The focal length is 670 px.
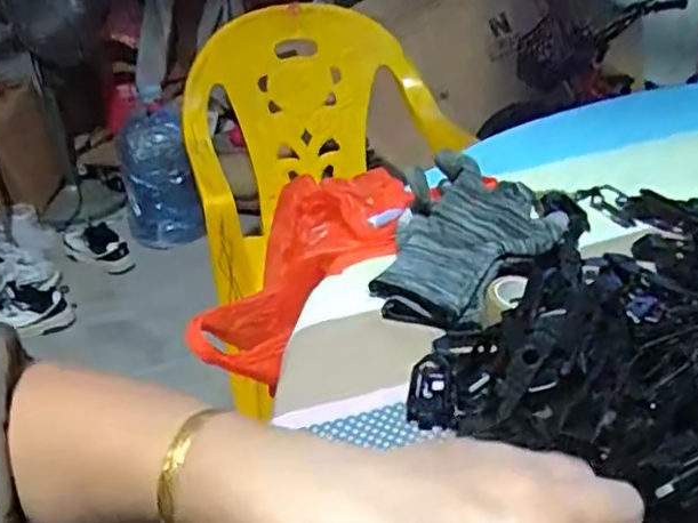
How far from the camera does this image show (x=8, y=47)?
252.6 cm

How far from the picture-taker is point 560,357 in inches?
13.17

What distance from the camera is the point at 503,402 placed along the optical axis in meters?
0.338

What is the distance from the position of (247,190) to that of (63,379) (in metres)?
2.223

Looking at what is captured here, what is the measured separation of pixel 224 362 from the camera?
0.439 metres

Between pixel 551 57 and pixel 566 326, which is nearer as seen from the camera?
pixel 566 326

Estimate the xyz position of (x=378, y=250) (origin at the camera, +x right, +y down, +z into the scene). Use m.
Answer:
(0.022, -0.008, 0.501)

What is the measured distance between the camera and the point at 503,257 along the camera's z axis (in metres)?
0.431

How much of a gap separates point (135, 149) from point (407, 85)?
110.4 cm

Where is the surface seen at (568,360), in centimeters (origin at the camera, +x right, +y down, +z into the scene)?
(10.8, 4.9, 33.4)

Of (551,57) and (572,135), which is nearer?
(572,135)

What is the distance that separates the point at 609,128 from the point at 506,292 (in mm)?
396

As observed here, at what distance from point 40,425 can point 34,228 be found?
2499 mm

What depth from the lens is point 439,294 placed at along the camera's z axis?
41.9 cm

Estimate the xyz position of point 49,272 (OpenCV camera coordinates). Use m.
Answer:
(-0.936, 0.034, 2.050)

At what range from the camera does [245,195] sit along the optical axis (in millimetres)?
2462

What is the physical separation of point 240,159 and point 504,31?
45.13 inches

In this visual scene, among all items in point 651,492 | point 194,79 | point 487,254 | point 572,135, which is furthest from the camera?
point 194,79

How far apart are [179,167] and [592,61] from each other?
1467 mm

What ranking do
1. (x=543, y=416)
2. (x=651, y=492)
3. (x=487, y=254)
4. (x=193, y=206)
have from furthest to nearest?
(x=193, y=206) > (x=487, y=254) > (x=543, y=416) > (x=651, y=492)

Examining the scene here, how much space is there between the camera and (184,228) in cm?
236.9

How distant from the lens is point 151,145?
2.179 metres

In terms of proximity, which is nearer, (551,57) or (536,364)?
(536,364)
